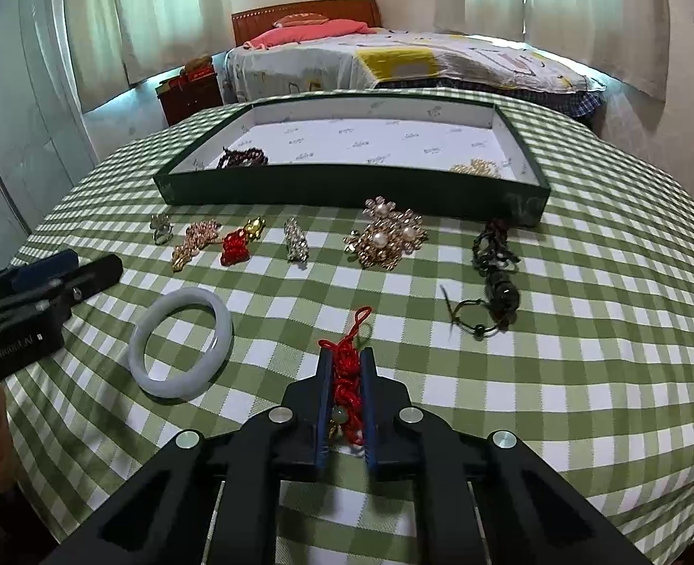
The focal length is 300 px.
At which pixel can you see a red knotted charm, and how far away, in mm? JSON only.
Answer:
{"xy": [347, 383], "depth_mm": 118}

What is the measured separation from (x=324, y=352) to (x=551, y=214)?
8.25 inches

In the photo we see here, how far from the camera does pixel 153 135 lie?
0.507 metres

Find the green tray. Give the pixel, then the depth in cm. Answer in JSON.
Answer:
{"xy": [347, 195], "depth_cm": 20.8}

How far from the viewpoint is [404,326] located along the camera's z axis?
0.482 ft

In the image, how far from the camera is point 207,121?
0.466 metres

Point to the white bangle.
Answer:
(180,342)

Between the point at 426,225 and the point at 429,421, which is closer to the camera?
the point at 429,421

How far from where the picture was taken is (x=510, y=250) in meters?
0.175

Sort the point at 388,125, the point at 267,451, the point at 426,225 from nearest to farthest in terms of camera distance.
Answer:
the point at 267,451 → the point at 426,225 → the point at 388,125

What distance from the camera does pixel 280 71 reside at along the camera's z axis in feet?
2.954

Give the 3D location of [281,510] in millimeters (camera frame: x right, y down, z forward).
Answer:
(-25, 87, 89)

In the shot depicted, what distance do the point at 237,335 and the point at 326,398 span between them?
0.270 feet

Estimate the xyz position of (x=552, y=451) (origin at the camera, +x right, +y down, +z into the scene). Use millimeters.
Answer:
(90, 74, 93)

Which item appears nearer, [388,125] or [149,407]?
[149,407]

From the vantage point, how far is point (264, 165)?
20.1 centimetres

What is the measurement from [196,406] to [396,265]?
0.439 feet

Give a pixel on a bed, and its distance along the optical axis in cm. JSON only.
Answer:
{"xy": [396, 57], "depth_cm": 55.3}

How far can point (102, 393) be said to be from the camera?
0.127 m

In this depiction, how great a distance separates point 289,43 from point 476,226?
2038mm

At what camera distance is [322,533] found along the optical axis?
83 mm
